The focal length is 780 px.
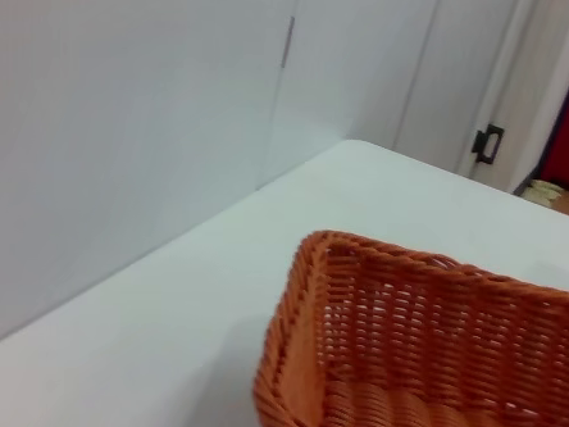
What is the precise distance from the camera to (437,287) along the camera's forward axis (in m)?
0.50

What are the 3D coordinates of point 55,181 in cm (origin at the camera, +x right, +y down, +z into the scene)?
(-13.8, -1.9, 46.6)

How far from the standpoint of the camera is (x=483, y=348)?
0.51 m

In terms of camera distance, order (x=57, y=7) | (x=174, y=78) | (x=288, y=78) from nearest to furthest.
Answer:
(x=57, y=7) < (x=174, y=78) < (x=288, y=78)

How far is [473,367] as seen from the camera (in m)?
0.51

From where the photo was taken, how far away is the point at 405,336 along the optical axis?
1.658ft

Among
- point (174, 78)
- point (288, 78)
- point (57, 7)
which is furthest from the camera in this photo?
point (288, 78)

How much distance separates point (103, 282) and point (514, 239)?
0.42 metres

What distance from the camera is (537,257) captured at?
2.483 ft

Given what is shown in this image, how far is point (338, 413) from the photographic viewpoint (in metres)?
0.47

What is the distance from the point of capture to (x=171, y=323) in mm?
537

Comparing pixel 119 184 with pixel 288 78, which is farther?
pixel 288 78

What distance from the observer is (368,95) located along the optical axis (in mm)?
940

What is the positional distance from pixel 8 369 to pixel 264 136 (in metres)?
0.34

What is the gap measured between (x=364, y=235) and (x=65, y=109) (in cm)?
35.0

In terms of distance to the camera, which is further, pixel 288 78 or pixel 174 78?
pixel 288 78

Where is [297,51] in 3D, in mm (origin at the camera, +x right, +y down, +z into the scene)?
(12, -146, 713)

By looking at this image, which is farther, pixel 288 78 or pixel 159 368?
pixel 288 78

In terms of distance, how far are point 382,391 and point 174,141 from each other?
234 millimetres

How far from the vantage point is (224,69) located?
60.6cm

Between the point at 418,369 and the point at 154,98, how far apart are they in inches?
9.88

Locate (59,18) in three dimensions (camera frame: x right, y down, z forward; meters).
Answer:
(-0.120, -0.104, 0.415)

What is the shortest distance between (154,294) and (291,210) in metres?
0.21
